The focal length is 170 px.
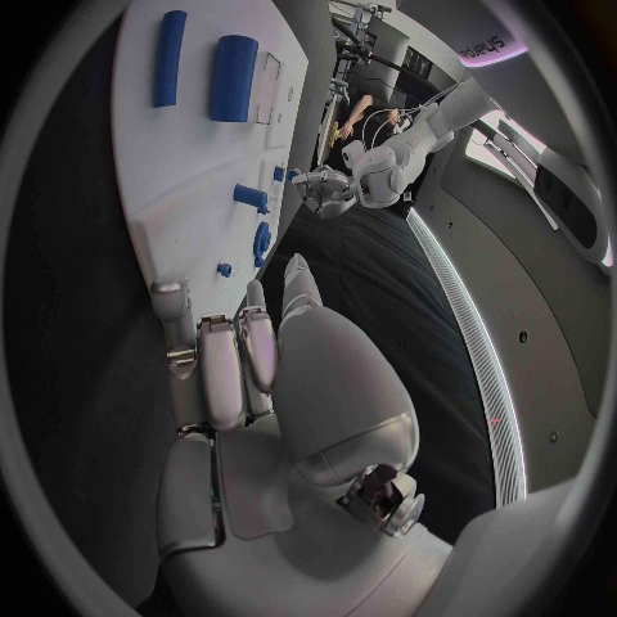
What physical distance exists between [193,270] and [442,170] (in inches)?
150.64

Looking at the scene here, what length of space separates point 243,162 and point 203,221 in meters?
0.097

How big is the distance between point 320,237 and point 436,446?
1363 millimetres

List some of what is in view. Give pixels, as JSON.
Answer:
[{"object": "purple-lit strip", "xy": [499, 53]}]

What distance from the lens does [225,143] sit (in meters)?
0.135

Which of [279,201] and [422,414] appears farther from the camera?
[422,414]

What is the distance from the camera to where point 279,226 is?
1.644ft

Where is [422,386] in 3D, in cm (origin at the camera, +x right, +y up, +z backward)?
(65.2, -34.6, -79.5)

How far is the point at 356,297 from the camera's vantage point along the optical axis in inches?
41.02

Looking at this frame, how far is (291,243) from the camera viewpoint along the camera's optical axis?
1130 mm

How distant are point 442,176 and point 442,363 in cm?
292.5

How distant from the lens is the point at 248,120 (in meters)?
0.140

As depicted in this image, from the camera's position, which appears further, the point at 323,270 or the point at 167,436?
the point at 323,270

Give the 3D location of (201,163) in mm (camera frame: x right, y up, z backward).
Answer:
(-91, 102, -116)

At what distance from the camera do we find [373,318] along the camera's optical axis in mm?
979

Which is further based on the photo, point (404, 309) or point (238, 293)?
point (404, 309)

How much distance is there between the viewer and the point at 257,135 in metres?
0.186

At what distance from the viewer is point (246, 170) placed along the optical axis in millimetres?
194
